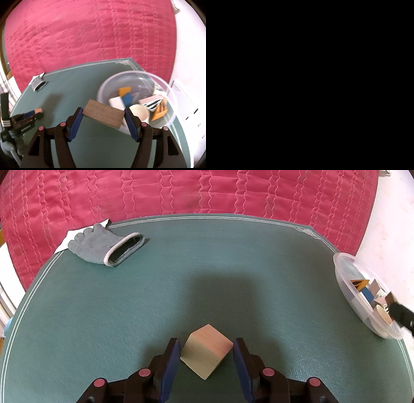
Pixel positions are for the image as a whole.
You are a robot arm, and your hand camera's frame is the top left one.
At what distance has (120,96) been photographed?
0.216 m

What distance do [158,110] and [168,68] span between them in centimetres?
64.3

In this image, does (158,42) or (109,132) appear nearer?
(109,132)

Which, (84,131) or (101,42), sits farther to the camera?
(101,42)

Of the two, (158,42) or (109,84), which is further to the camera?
(158,42)

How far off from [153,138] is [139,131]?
21 mm

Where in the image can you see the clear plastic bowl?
(171, 103)

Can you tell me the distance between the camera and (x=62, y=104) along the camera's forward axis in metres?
0.238

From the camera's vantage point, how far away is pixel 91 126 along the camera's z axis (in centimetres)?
17.2

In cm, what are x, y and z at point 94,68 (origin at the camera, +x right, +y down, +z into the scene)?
(-4.7, -10.2, 40.8)

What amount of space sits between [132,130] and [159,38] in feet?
2.079

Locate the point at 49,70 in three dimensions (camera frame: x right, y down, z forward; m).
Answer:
(-0.395, -0.124, 0.484)

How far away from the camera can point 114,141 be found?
13.8cm

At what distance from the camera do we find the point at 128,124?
0.091 metres

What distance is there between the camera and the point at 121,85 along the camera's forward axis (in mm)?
262

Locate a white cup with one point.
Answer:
[139, 113]

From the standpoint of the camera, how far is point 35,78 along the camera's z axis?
17.82 inches

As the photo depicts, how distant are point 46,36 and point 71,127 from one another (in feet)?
1.897

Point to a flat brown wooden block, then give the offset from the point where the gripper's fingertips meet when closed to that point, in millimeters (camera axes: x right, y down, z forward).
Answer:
[103,114], offset (0, 2, -20)

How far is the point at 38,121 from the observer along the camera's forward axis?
0.600ft
